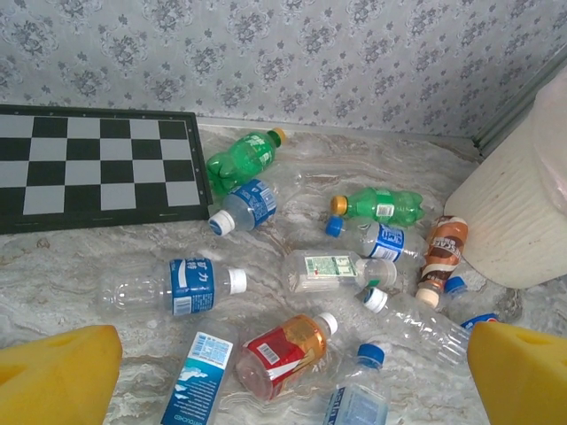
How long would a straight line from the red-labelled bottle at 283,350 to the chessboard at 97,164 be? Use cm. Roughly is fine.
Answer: Taking depth into account, the red-labelled bottle at 283,350 and the chessboard at 97,164 are 34 centimetres apart.
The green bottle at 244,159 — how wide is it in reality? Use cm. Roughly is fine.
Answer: Side to side, the width of the green bottle at 244,159 is about 6 centimetres.
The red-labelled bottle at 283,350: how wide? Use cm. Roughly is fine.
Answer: In reality, the red-labelled bottle at 283,350 is 6 centimetres wide.
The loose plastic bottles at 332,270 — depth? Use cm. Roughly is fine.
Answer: From the viewpoint of this photo, the loose plastic bottles at 332,270 is 45 centimetres away.
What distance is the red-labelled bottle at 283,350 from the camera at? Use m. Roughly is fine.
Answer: The distance from the camera to the red-labelled bottle at 283,350 is 0.37 metres.
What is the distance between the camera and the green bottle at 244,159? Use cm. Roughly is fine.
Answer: The estimated depth of the green bottle at 244,159 from the camera is 52 centimetres.
